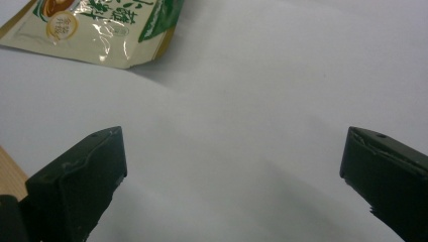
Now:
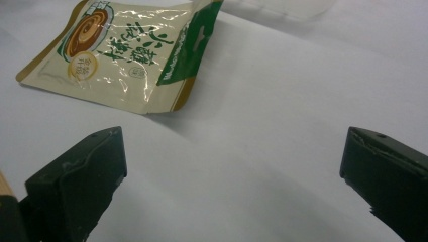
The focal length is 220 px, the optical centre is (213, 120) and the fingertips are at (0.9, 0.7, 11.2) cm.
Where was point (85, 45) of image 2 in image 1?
[63, 5]
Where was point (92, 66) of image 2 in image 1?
[72, 25]
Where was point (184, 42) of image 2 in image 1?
[163, 1]
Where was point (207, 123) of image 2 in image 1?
[188, 74]
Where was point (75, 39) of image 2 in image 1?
[51, 0]
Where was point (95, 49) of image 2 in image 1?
[74, 9]
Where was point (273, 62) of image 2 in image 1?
[249, 19]
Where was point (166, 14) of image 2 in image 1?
out of view
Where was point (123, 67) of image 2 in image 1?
[104, 26]
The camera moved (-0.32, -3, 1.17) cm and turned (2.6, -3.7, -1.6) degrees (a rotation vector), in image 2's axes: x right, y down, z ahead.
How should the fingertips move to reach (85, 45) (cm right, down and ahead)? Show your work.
Same point in image 1: (63, 5)
Lens distortion: small
With the camera's turn undone = (63, 5) rotated by (-2.6, 3.7, 1.6) degrees = (89, 18)
Parallax in y = 18 - 45 = -27 px
Pixels from centre = 18 - 120 = -102 px
Depth = (focal length * move down - pixels from centre * move ahead) / parallax = (220 * (-3) - (-102) * 1.17) / (-27) = (-660 - (-119.34)) / (-27) = -540.66 / (-27) = 20.0 cm
Right of the camera: about -11.8 cm
Down from the camera: about -6.9 cm
Offset = (right, down, depth) - fingertips = (-11.8, -6.9, 20.0) - (0.9, 0.7, 11.2) = (-12.7, -7.6, 8.8) cm
Would closing now pinch that exact spot? no
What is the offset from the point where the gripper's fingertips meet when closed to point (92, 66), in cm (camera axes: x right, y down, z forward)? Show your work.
Same point in image 1: (72, 25)
Lens distortion: small
With the camera's turn undone = (72, 25) rotated by (-2.6, 3.7, 1.6) degrees = (96, 36)
Parallax in y = 36 - 66 = -30 px
Pixels from centre = 36 - 120 = -84 px
Depth = (focal length * move down - pixels from centre * move ahead) / parallax = (220 * (-3) - (-84) * 1.17) / (-30) = (-660 - (-98.28)) / (-30) = -561.72 / (-30) = 18.7 cm
Right of the camera: about -10.4 cm
Down from the camera: about -4.7 cm
Offset = (right, down, depth) - fingertips = (-10.4, -4.7, 18.7) - (0.9, 0.7, 11.2) = (-11.3, -5.4, 7.5) cm
Would closing now pinch that exact spot? no
